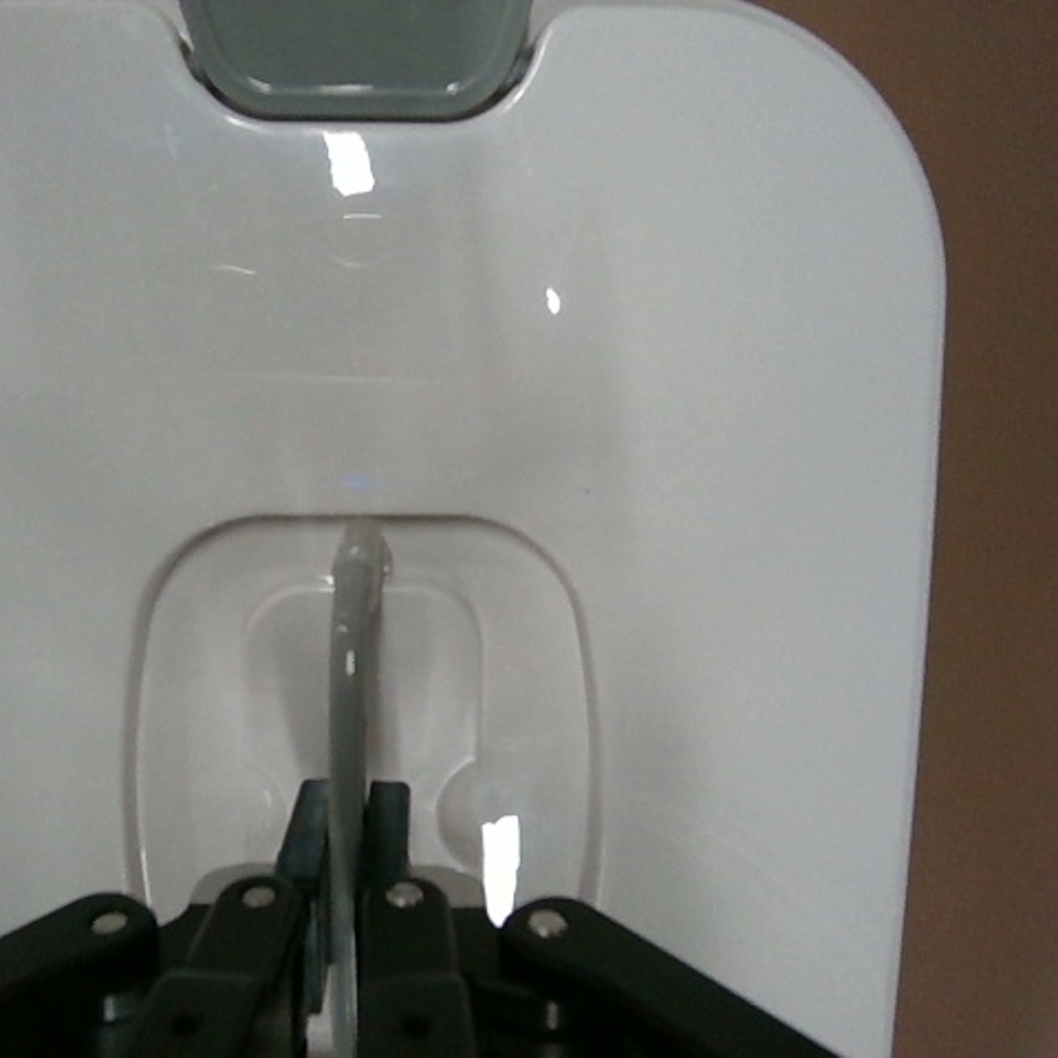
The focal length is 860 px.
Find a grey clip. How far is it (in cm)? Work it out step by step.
Location: (355, 47)
Endpoints: (188, 61), (527, 61)
Apparent size = 527 - 188 = 339 px
Actual size: about 6.2 cm
Distance = focal length * actual size / apparent size = 860 * 6.2 / 339 = 15.7 cm
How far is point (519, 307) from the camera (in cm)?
16.4
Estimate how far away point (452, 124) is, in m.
0.157
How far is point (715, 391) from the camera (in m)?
0.165
